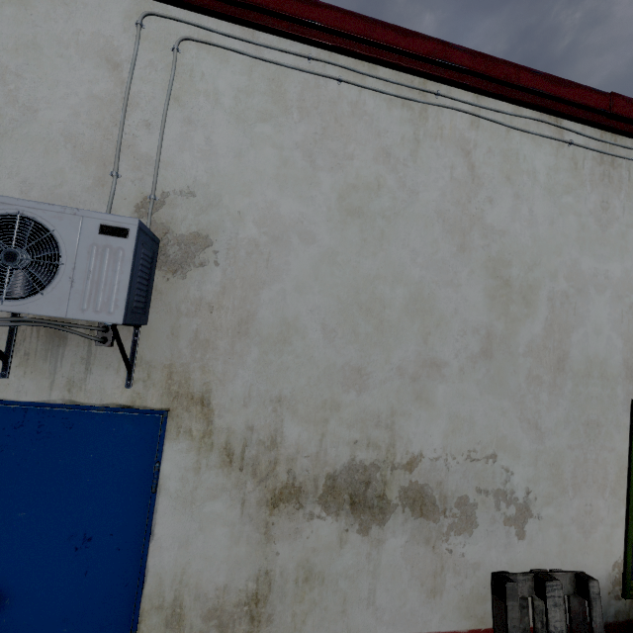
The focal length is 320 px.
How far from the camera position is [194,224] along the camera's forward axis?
2.04 m

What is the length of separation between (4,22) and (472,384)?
3.82 metres

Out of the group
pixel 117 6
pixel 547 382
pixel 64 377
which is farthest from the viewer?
pixel 547 382

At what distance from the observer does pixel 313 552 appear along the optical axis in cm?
210

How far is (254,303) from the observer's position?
6.88 feet

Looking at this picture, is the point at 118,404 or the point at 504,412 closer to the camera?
the point at 118,404

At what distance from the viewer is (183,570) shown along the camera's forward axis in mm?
1943

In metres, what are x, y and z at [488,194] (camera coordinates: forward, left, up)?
(2.48, -1.34, 0.96)

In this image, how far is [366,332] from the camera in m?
2.24

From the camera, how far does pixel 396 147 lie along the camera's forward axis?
2.35 metres

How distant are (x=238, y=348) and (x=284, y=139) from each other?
1462 mm

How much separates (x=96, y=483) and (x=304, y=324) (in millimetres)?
1602

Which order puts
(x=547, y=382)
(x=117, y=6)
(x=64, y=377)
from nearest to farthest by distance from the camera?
1. (x=64, y=377)
2. (x=117, y=6)
3. (x=547, y=382)

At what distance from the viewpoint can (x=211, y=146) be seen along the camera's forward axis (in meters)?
2.09

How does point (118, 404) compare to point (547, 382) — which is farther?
point (547, 382)

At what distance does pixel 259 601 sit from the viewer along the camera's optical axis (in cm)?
202

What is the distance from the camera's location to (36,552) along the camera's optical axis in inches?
73.2

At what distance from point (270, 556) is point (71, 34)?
11.5ft

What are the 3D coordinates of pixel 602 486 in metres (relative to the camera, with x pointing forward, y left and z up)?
(2.56, -2.32, -1.37)

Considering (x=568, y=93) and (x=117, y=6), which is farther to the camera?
(x=568, y=93)

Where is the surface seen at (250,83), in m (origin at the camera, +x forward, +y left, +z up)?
(2.16, 0.45, 1.59)

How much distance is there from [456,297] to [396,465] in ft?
4.27

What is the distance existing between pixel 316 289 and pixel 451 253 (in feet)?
3.56
